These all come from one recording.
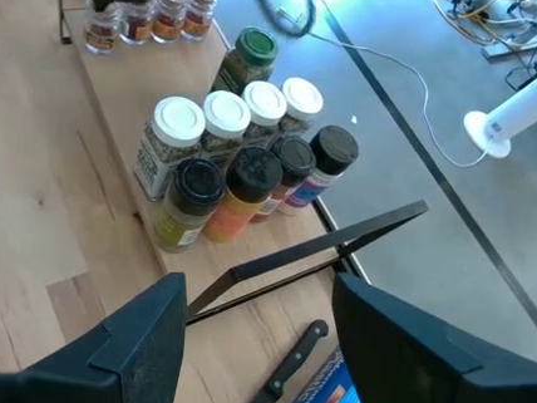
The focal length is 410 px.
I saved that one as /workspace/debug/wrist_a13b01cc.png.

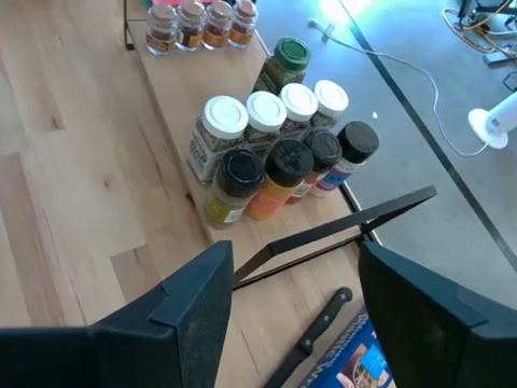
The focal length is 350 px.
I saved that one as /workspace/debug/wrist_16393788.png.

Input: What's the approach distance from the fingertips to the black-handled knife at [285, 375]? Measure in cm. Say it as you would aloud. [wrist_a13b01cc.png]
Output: Twenty-five centimetres.
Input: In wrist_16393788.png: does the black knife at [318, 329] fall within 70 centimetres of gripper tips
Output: Yes.
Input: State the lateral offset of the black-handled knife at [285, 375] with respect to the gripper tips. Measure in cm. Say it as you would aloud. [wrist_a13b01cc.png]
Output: Five centimetres to the right.
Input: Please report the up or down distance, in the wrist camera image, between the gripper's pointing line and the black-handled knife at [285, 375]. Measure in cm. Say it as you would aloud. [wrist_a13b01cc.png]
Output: Twenty-five centimetres down.
